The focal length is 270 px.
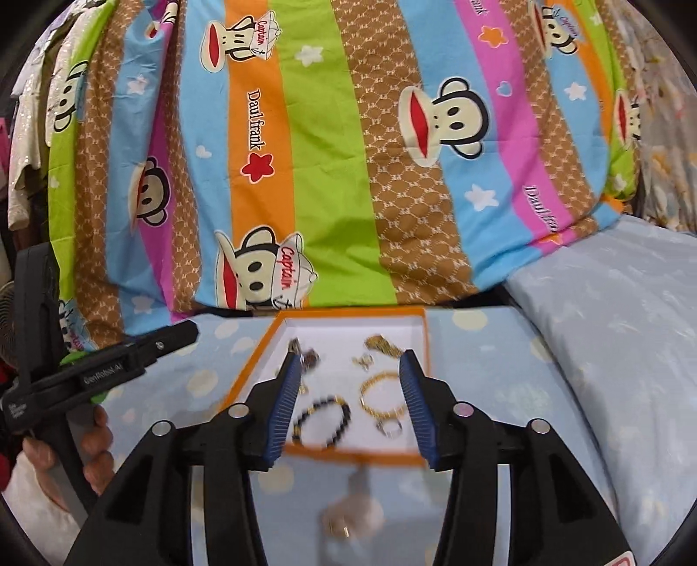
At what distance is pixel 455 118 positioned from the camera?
42.8 cm

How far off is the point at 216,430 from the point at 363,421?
8.07 inches

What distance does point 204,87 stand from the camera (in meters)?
0.421

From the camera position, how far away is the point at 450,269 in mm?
390

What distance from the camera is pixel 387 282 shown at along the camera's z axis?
463mm

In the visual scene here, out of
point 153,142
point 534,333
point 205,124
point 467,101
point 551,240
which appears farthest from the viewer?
point 153,142

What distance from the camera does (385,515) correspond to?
0.514 feet

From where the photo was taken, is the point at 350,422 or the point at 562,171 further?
the point at 562,171

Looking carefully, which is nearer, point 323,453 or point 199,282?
point 323,453

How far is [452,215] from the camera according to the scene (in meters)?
0.440

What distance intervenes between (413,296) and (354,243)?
13.9 cm

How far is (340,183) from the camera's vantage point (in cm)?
46.6

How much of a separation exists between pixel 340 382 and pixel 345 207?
30.2 centimetres

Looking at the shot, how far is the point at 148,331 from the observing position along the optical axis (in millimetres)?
535

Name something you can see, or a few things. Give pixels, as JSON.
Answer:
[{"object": "black beaded bracelet", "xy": [323, 420]}, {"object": "gold bangle", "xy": [380, 394]}, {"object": "small ring", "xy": [392, 429]}, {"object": "pale blue pillow", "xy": [610, 347]}]

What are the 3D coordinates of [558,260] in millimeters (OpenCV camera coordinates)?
(345, -53, 348)

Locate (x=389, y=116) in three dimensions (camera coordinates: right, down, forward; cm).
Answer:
(7.8, -34.5, 44.6)

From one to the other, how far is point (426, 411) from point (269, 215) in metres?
0.480
